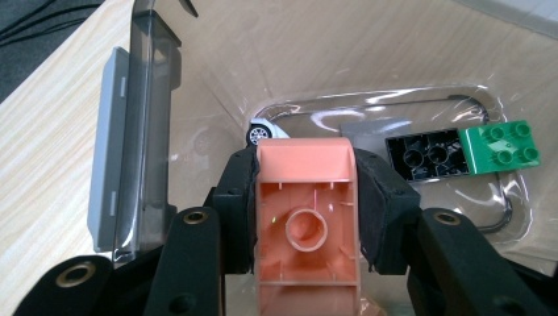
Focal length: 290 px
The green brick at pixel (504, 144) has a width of 32 mm.
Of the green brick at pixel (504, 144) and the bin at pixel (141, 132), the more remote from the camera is the green brick.
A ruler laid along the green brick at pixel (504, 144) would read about 45 mm.
